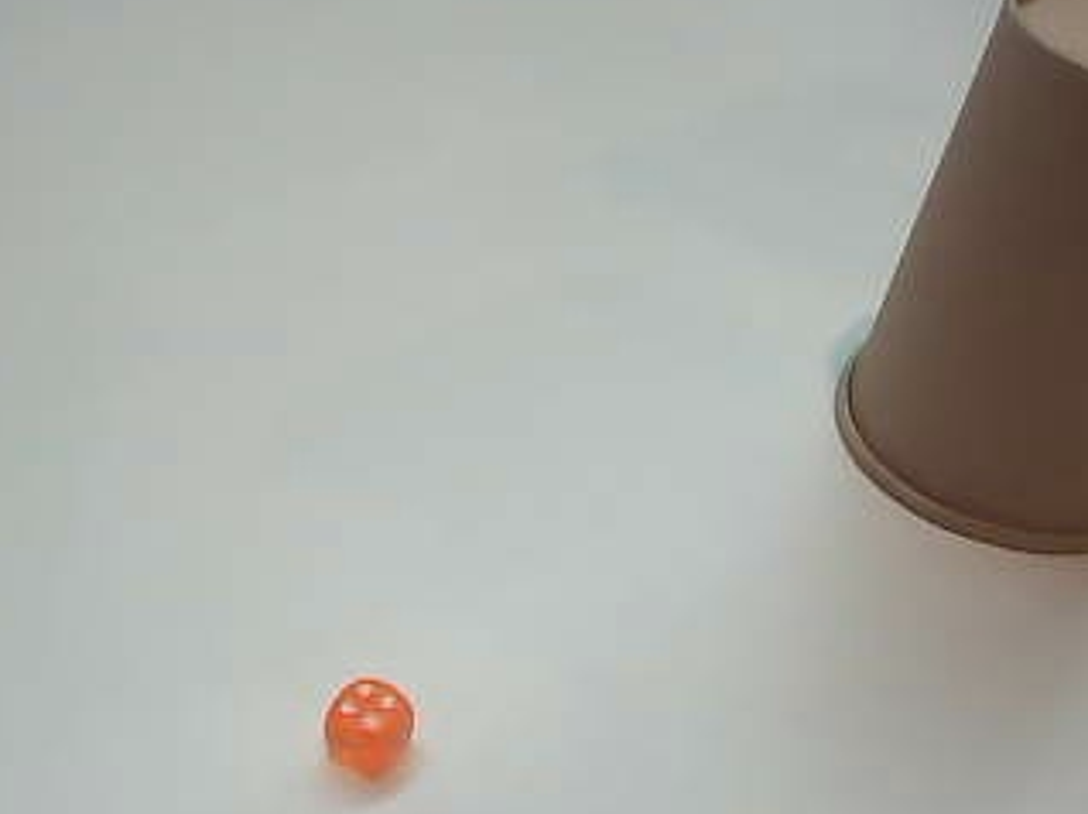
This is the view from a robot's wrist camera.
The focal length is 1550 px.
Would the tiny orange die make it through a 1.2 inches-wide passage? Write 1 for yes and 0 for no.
1
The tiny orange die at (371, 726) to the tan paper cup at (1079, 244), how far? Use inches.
5.7 inches.
